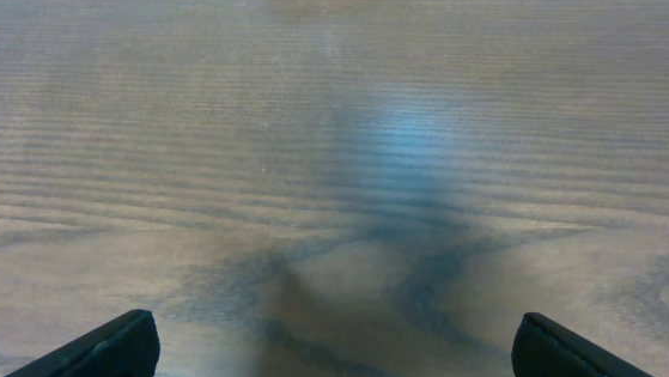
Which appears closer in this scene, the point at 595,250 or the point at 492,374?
the point at 492,374

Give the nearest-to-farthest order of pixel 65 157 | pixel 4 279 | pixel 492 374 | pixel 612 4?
pixel 492 374 < pixel 4 279 < pixel 65 157 < pixel 612 4

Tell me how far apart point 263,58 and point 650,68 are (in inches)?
9.78

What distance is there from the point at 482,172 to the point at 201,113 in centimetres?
16.8

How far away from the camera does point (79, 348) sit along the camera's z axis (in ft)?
0.231

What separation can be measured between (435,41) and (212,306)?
213mm

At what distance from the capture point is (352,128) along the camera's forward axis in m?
0.229

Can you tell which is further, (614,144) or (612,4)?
(612,4)

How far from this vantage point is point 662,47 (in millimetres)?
255

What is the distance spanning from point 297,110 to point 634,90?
0.209 m

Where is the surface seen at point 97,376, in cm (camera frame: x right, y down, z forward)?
(-4.5, 3.6, 7.2)

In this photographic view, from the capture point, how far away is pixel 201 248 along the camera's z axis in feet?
0.650

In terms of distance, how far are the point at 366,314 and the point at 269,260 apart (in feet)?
0.179

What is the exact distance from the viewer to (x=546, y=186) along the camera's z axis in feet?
0.694

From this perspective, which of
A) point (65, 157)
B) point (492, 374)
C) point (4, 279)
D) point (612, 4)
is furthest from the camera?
point (612, 4)

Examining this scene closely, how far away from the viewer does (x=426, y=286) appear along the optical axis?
0.188 metres

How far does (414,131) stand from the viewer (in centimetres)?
22.8

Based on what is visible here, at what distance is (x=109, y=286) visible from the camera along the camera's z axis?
190 millimetres

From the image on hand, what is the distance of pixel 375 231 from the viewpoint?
20.1 centimetres

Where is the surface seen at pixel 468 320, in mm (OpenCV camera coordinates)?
(63, 62, 181)

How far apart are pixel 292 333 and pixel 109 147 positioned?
0.151 metres

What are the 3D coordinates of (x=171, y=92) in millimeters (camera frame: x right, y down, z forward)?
(-102, -60, 243)

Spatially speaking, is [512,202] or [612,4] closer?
[512,202]
